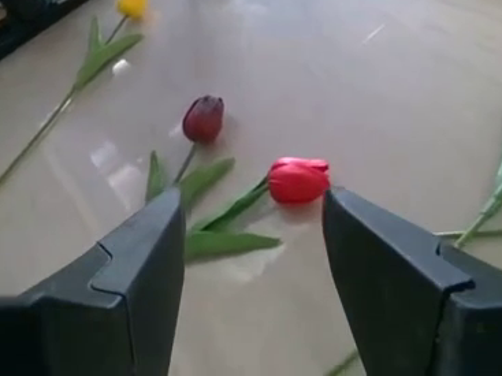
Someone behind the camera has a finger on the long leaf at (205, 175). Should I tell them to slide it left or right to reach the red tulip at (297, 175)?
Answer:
Right.
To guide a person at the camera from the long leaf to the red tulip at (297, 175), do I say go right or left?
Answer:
Right.
